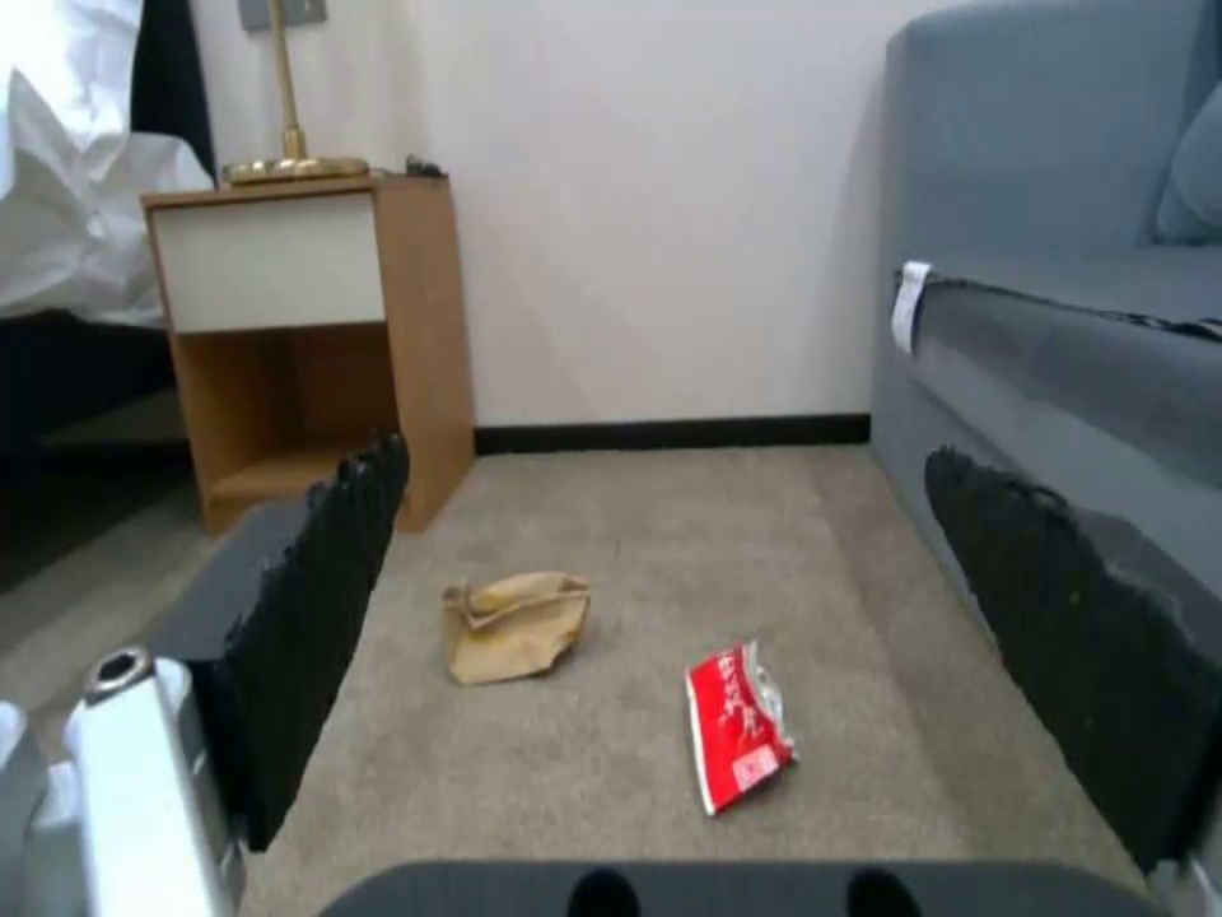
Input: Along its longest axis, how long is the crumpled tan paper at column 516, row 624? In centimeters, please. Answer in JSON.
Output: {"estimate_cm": 17}
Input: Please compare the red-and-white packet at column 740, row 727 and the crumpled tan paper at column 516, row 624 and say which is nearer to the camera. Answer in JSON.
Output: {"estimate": "red-and-white packet"}
